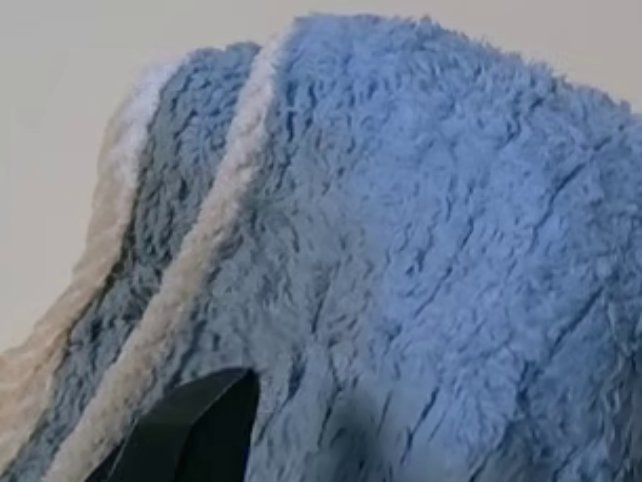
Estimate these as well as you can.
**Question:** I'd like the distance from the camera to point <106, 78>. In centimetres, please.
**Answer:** 21 centimetres.

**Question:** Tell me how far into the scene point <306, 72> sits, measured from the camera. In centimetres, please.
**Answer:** 16 centimetres.

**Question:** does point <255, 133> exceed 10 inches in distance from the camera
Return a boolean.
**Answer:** False

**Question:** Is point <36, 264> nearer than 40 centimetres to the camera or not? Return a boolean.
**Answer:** True

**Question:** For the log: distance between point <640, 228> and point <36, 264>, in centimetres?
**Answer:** 13 centimetres.

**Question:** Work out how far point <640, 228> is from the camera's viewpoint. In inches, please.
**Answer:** 5 inches.

